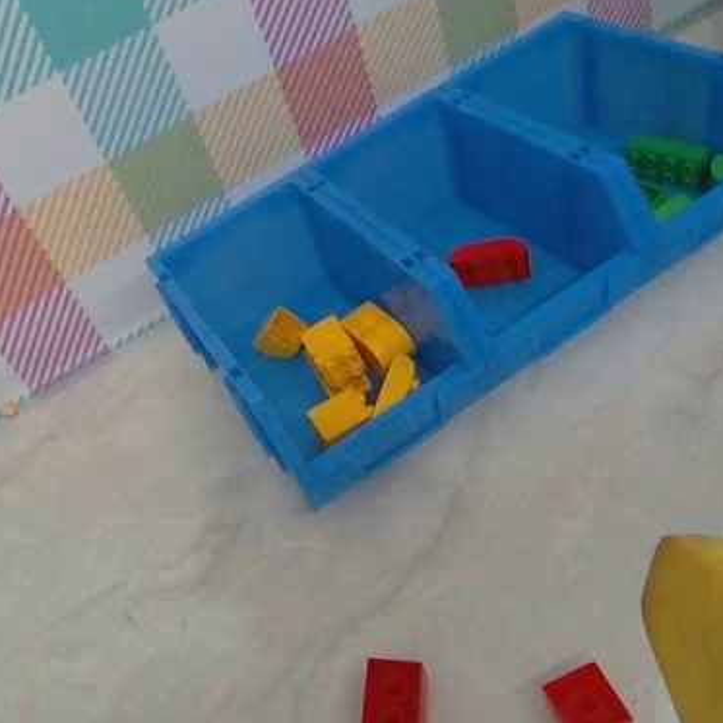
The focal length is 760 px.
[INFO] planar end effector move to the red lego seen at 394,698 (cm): right: 8, then down: 31
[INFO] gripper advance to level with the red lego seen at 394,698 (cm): 21
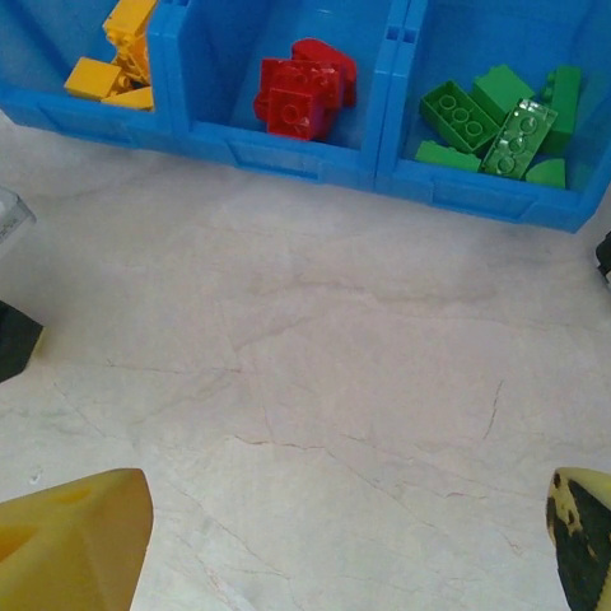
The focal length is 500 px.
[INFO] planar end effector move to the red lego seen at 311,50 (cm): left: 3, then up: 8
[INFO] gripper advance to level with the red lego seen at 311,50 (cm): 39
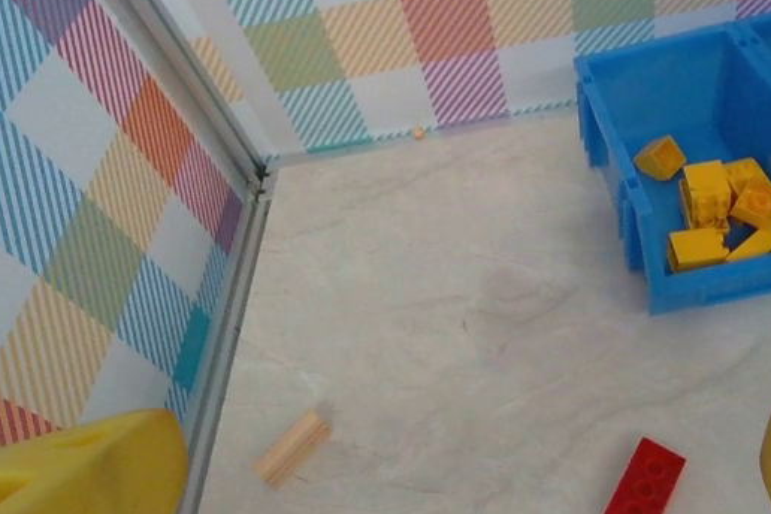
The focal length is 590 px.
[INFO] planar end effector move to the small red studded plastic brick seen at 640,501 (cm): right: 11, then down: 27
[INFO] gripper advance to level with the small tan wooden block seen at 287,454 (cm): 26
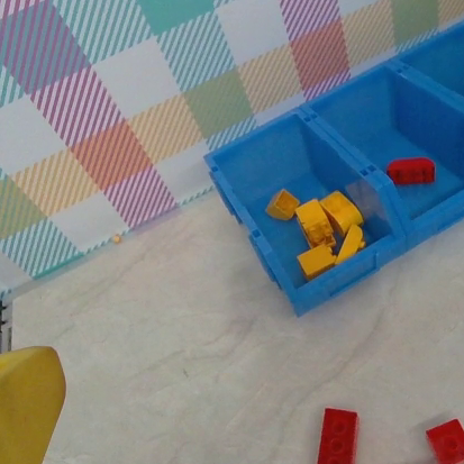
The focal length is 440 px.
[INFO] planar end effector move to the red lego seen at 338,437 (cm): right: 6, then down: 31
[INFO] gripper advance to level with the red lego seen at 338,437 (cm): 21
